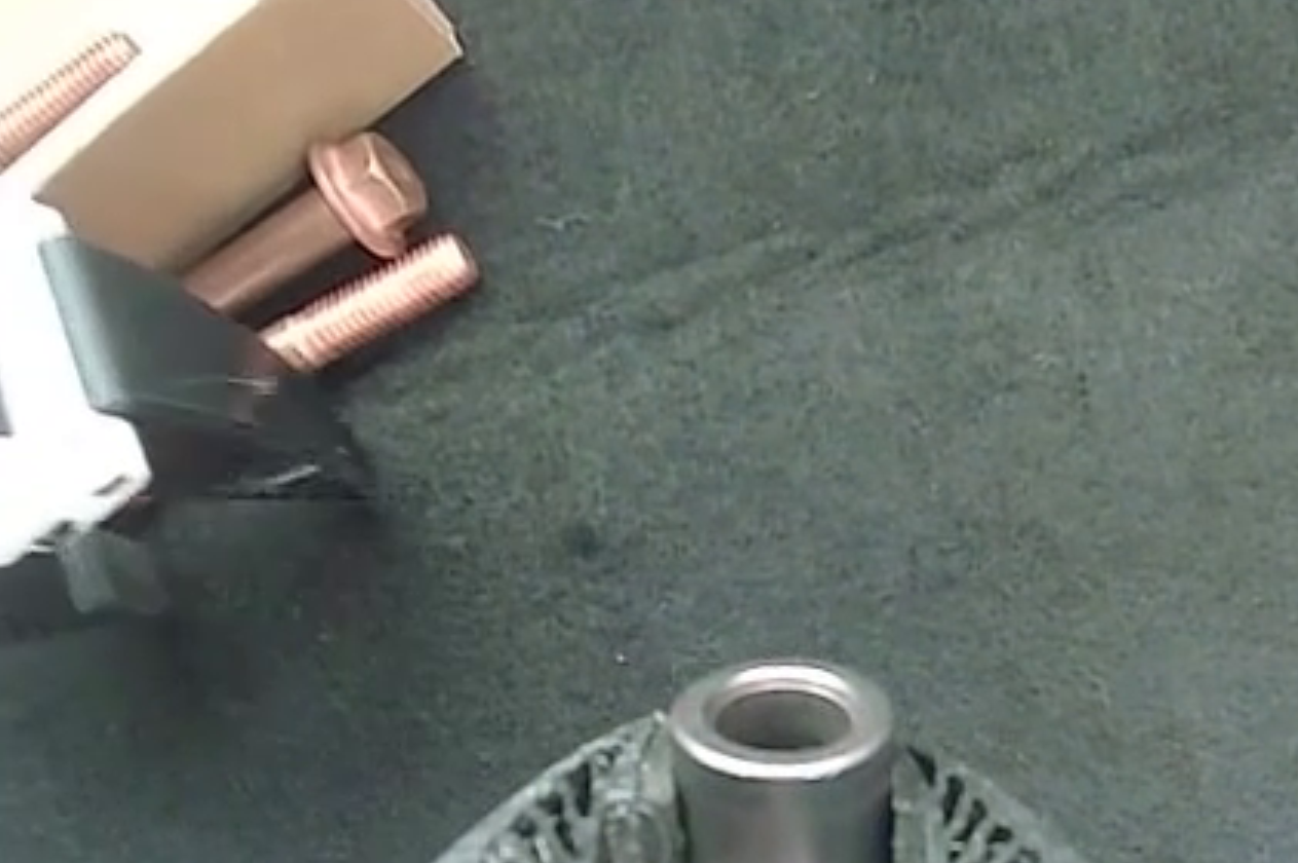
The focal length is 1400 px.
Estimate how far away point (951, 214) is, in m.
0.221
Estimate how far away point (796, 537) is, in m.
0.223
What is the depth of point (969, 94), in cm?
22.2
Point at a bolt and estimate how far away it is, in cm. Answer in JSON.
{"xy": [365, 201], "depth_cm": 22.2}
